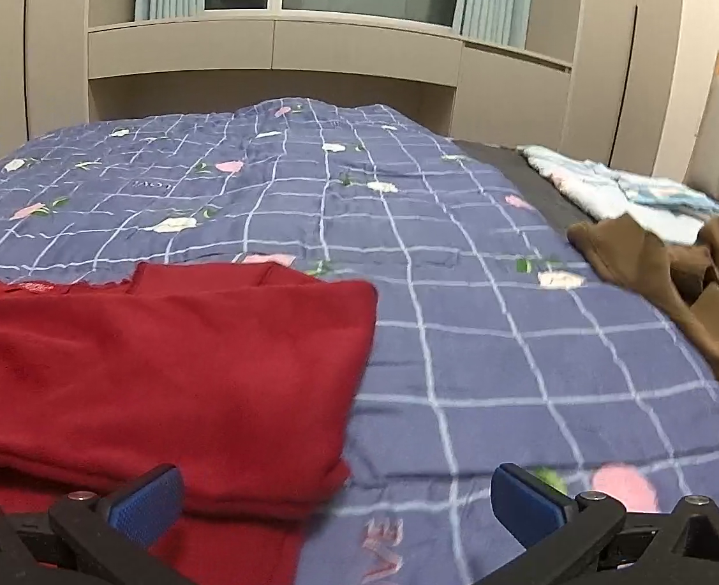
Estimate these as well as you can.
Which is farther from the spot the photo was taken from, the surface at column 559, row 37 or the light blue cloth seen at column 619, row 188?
the surface at column 559, row 37
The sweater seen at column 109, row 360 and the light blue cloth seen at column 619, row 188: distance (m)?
1.07 meters
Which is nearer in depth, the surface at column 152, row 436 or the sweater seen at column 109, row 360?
the surface at column 152, row 436
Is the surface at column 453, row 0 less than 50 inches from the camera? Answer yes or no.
no
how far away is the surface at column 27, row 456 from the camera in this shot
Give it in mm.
155 millimeters
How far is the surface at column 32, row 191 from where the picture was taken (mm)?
553 millimeters
